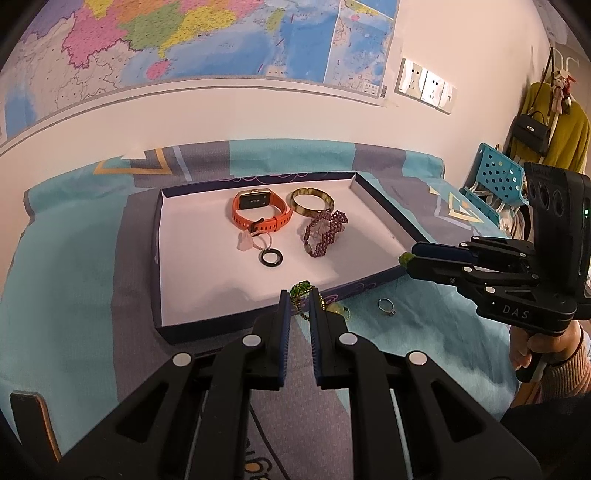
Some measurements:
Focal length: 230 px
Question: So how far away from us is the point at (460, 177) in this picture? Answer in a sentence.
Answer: The range from the camera to the point at (460, 177) is 717 mm.

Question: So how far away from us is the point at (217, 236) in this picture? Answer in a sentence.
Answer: The range from the camera to the point at (217, 236) is 238 mm.

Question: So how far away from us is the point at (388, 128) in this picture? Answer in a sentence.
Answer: The range from the camera to the point at (388, 128) is 448 mm.

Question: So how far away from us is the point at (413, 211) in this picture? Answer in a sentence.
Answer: The range from the camera to the point at (413, 211) is 352 mm.

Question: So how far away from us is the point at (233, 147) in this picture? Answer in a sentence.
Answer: The range from the camera to the point at (233, 147) is 339 mm.

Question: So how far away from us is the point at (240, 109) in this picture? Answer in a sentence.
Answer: The range from the camera to the point at (240, 109) is 317 mm.

